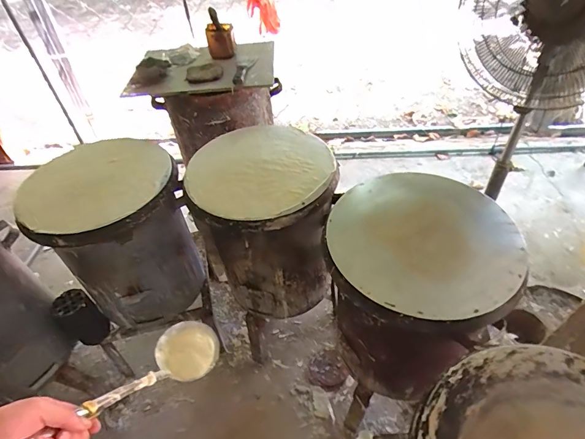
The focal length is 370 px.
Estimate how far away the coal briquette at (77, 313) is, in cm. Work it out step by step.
Opposite edges: (59, 295), (101, 342)
True size ~ 19.4 cm
Apparent size = sqrt((101 - 59)**2 + (342 - 295)**2) = 63 px
Distance from the camera = focal length * true size / apparent size = 370 * 19.4 / 63 = 113.9 cm
